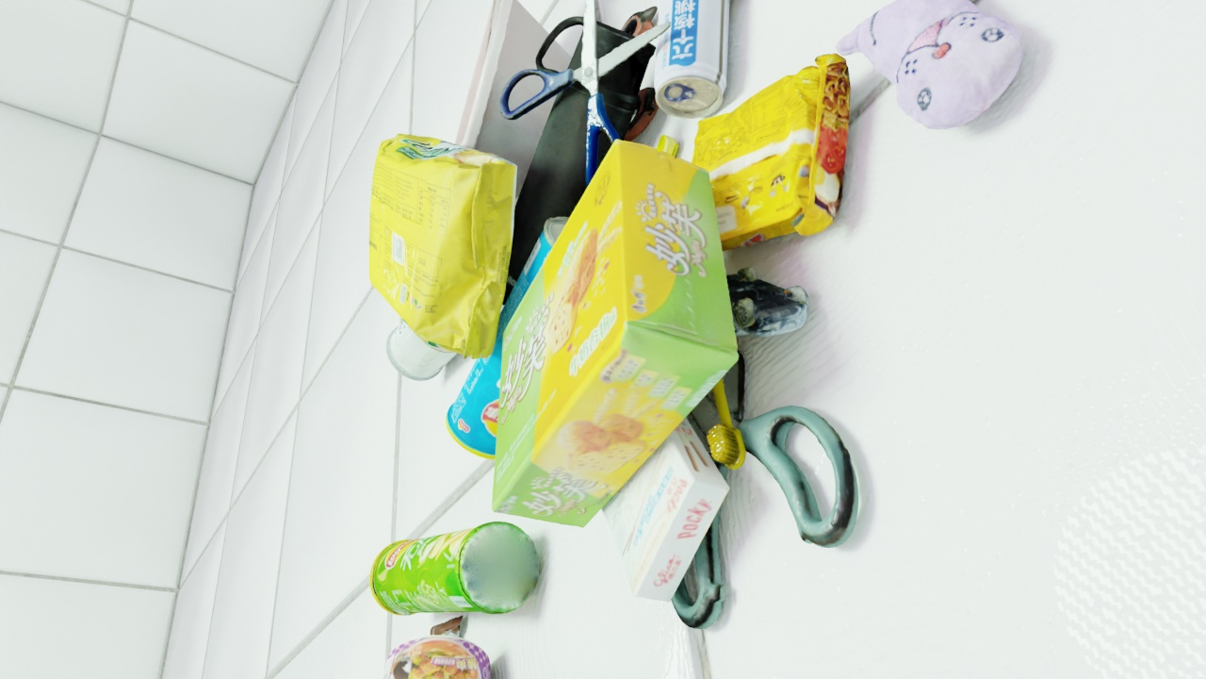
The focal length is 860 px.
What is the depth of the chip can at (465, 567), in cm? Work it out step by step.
Edges: (370, 569), (541, 567)
True size across the view ≈ 15.0 cm
Size in the image = √((541 − 370)² + (569 − 567)²) = 171 px
Distance from the camera = focal length × true size ÷ size in the image = 860 × 15.0 ÷ 171 = 75.4 cm
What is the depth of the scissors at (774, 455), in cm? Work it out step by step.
Edges: (743, 358), (679, 618)
True size across the view ≈ 15.7 cm
Size in the image = √((743 − 679)² + (618 − 358)²) = 268 px
Distance from the camera = focal length × true size ÷ size in the image = 860 × 15.7 ÷ 268 = 50.4 cm
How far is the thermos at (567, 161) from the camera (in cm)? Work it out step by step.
Edges: (553, 30), (518, 277)
True size across the view ≈ 21.1 cm
Size in the image = √((553 − 518)² + (277 − 30)²) = 249 px
Distance from the camera = focal length × true size ÷ size in the image = 860 × 21.1 ÷ 249 = 72.9 cm
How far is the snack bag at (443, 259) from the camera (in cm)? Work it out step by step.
Edges: (445, 141), (446, 350)
True size across the view ≈ 17.8 cm
Size in the image = √((446 − 445)² + (350 − 141)²) = 209 px
Distance from the camera = focal length × true size ÷ size in the image = 860 × 17.8 ÷ 209 = 73.2 cm
